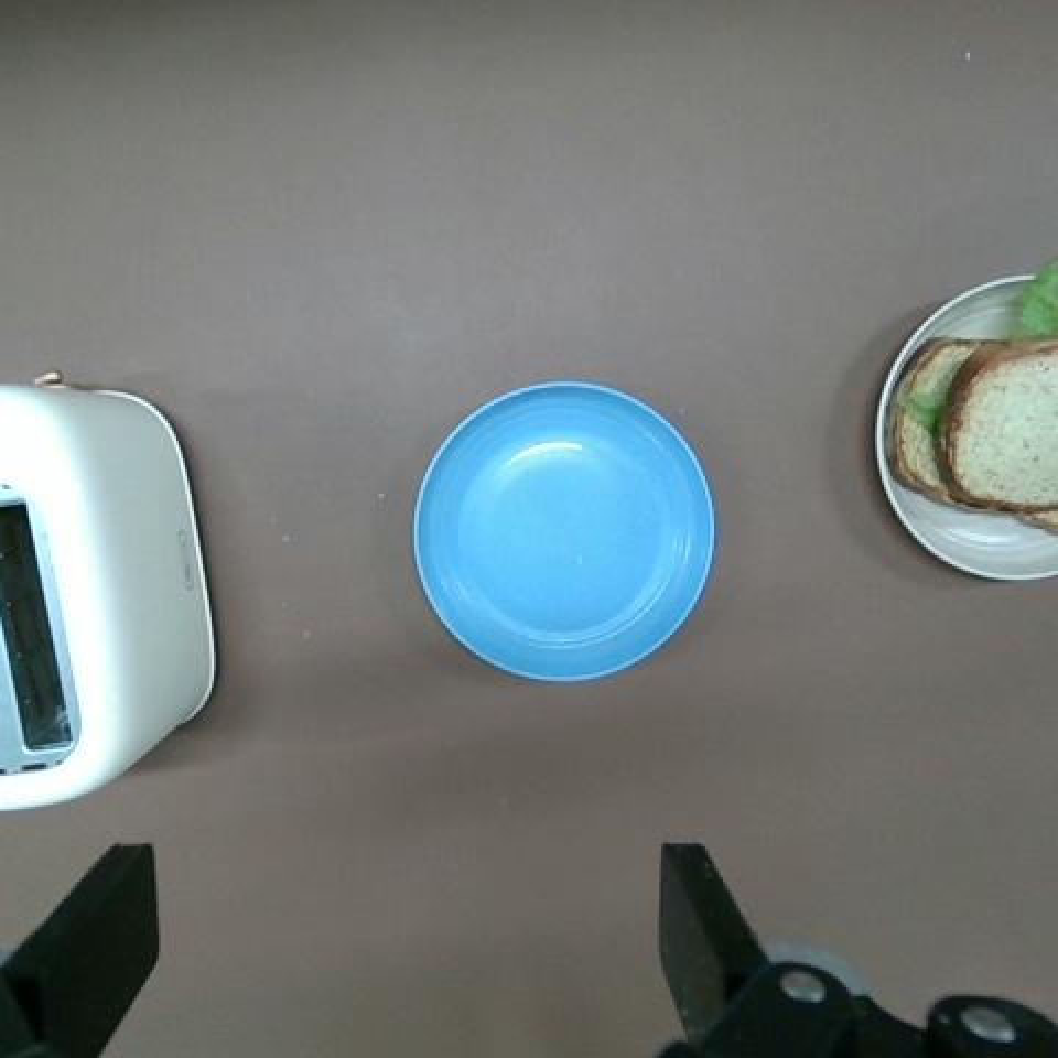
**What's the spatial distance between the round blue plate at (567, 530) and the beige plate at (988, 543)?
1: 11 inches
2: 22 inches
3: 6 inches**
1

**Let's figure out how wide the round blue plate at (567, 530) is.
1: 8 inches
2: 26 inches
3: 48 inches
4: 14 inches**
1

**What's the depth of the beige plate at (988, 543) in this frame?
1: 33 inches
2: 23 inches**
2

